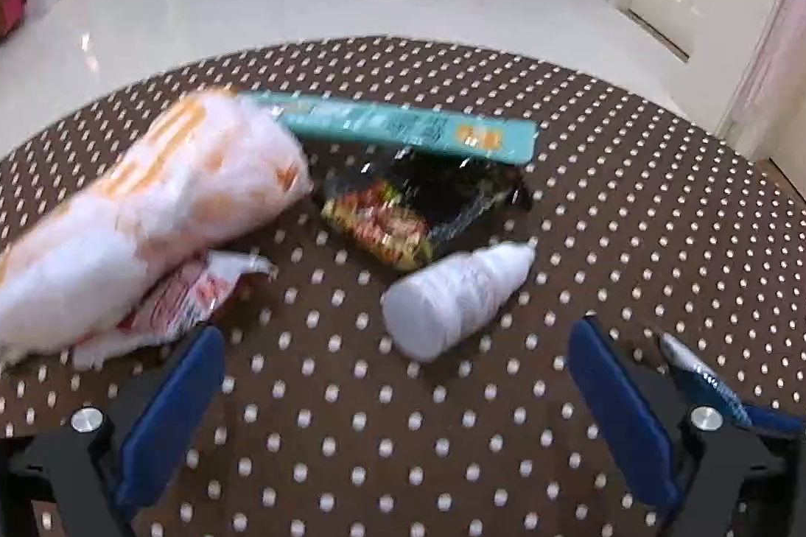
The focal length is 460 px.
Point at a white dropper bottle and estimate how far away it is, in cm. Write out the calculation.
Position in the image: (456, 297)
Edge pixels: (443, 258), (482, 328)
Size in pixels = sqrt((482 - 443)^2 + (328 - 258)^2) = 80 px
Physical size: about 2.5 cm
Distance = focal length * physical size / size in pixels = 460 * 2.5 / 80 = 14.4 cm
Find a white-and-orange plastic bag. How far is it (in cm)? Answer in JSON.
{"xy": [146, 215], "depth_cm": 12.4}
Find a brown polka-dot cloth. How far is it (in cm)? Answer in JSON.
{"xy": [390, 518], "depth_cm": 10.4}
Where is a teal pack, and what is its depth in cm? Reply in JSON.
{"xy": [406, 127], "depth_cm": 18.1}
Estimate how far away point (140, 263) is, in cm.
12.1
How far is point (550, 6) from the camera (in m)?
2.339
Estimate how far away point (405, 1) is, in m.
2.193
